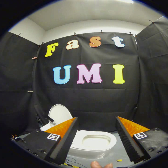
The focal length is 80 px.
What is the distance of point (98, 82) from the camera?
3.358ft

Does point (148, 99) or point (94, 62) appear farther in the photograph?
point (94, 62)

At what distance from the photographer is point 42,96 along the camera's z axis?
46.75 inches

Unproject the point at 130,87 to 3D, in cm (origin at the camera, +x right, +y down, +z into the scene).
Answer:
(65.0, 5.0, 92.7)

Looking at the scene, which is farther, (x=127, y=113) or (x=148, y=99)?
(x=127, y=113)

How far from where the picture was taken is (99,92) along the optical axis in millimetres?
1003

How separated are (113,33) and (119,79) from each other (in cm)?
100.2

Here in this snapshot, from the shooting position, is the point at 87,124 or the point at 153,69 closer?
the point at 153,69

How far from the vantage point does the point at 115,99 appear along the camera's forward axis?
95.3 cm

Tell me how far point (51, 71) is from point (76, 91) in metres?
0.57

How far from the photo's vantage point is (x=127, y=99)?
92.4 cm

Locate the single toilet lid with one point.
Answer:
(59, 114)

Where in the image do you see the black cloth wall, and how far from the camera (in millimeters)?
[97, 102], 997 millimeters

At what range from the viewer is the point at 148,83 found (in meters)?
0.74

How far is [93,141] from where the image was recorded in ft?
1.85

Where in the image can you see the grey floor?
(118, 151)

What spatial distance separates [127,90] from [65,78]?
0.91 m

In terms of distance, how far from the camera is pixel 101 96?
994 millimetres

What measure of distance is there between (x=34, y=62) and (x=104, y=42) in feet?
4.43

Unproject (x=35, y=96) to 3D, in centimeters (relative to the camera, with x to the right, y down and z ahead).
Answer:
(-89.9, 23.7, 118.4)
